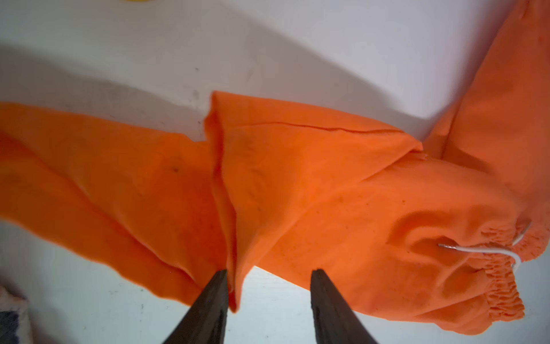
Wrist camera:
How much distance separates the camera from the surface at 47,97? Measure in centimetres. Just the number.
14
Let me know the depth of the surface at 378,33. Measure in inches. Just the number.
7
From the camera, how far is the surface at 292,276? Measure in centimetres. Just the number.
20
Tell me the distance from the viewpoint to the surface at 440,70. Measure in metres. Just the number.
0.20
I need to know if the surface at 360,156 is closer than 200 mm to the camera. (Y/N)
Y
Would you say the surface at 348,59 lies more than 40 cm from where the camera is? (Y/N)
N
